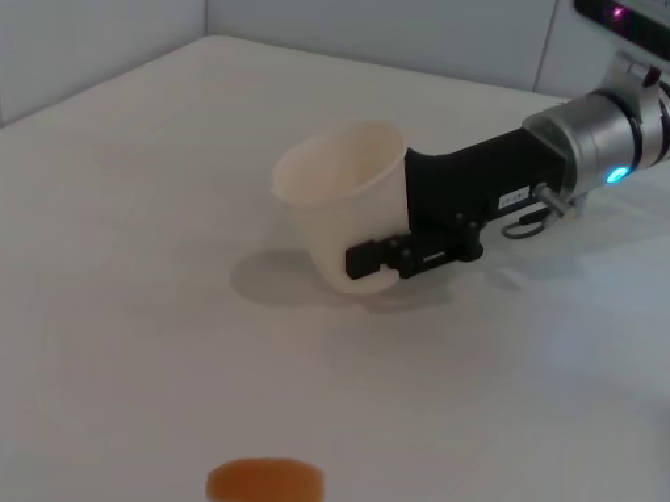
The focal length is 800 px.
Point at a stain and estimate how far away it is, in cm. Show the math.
Pixel: (279, 493)
Edge pixels: (206, 492), (323, 492)
Size in pixels = 323 − 206 = 117 px
True size ≈ 4.9 cm
Depth = focal length × true size ÷ size in pixels = 800 × 4.9 ÷ 117 = 33.5 cm
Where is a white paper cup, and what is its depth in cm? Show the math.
Pixel: (340, 182)
Edge pixels: (338, 133), (341, 292)
Size in pixels = √((341 − 338)² + (292 − 133)²) = 159 px
True size ≈ 9.0 cm
Depth = focal length × true size ÷ size in pixels = 800 × 9.0 ÷ 159 = 45.3 cm
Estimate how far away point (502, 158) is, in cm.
44.1
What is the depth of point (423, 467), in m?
0.35
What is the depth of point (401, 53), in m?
0.87
